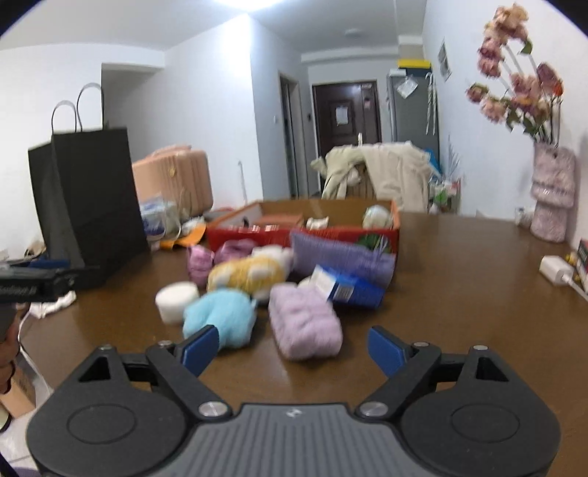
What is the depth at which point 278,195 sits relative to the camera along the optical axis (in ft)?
11.365

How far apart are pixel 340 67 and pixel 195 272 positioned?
16.322 feet

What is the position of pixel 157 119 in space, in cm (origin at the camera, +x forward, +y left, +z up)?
(302.3, 191.3, 201.0)

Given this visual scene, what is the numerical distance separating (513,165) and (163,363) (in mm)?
1218

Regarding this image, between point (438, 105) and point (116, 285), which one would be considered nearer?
point (116, 285)

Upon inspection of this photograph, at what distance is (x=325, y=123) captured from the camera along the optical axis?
14.559ft

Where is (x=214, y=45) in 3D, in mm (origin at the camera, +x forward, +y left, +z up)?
(2373, 976, 2638)

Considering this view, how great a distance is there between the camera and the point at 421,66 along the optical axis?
7.370 ft

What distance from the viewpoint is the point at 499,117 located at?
18.20 inches

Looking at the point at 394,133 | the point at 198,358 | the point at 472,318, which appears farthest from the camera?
the point at 394,133

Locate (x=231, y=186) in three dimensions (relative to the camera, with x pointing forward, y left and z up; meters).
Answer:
(3.111, 0.775, 0.941)

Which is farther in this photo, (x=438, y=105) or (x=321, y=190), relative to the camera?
(x=321, y=190)

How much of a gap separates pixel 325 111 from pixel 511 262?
189.78 inches

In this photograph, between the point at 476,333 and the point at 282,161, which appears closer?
the point at 476,333

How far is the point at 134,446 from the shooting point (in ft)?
0.120

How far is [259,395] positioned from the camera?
21.4 cm

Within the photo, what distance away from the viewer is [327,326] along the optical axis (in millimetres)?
250

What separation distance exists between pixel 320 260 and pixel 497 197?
1.159 meters

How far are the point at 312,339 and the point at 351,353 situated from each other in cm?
4.6

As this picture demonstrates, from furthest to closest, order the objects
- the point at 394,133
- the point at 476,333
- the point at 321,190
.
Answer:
the point at 321,190
the point at 394,133
the point at 476,333

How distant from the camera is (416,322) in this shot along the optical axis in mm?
284

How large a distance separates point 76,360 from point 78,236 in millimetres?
264

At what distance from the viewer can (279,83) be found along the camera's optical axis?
315.4 cm
